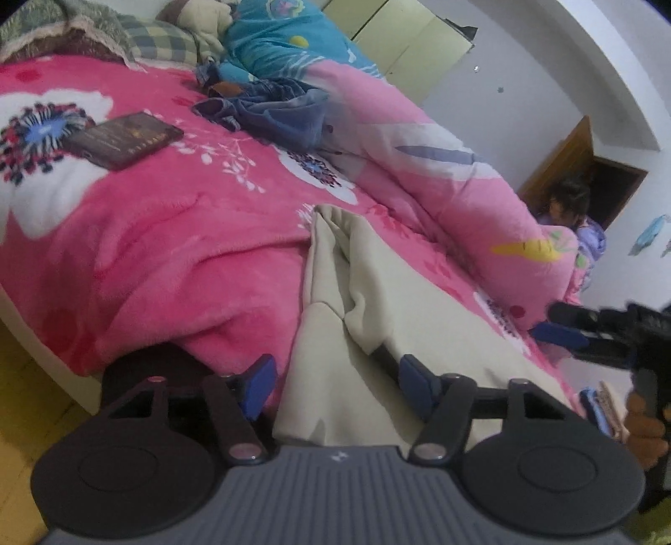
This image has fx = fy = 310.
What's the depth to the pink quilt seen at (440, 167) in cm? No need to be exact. The estimated depth of the pink quilt seen at (440, 167) from the camera is 65 centimeters.
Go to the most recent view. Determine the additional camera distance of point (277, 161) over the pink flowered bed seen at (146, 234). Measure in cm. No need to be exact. The depth of point (277, 161) minus the depth of the pink flowered bed seen at (146, 234) comes out to 32 centimeters.
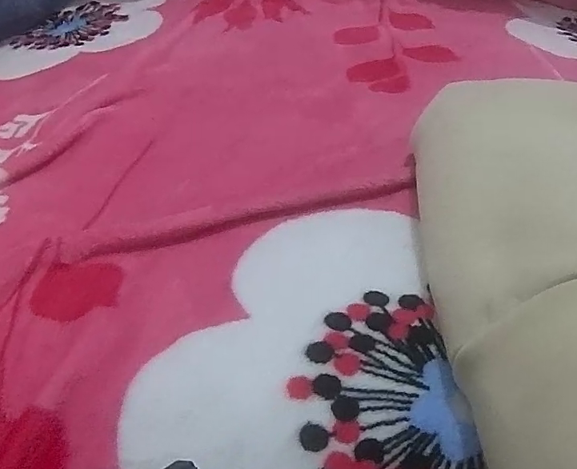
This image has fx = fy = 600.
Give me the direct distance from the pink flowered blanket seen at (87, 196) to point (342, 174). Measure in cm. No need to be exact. distance from the pink flowered blanket seen at (87, 196) to point (342, 174) is roughly 15 centimeters
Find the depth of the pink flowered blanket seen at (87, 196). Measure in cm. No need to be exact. By my estimate, the pink flowered blanket seen at (87, 196) is 33 centimeters from the camera.
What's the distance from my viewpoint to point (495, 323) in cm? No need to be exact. Point (495, 323) lies at roughly 19 centimeters from the camera.
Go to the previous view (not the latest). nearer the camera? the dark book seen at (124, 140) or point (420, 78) In the comparison between the dark book seen at (124, 140) and point (420, 78), the closer to the camera is the dark book seen at (124, 140).
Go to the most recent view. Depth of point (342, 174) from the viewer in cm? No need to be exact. Point (342, 174) sits 34 centimeters from the camera.
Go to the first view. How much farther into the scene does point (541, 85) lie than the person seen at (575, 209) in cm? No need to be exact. Subtracting the depth of the person seen at (575, 209) from that of point (541, 85) gives 90 centimeters.
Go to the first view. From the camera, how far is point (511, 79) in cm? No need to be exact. Point (511, 79) sits 196 centimeters from the camera.
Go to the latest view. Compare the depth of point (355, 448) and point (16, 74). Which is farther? In terms of distance to the camera, between point (355, 448) and point (16, 74) the larger belongs to point (16, 74).
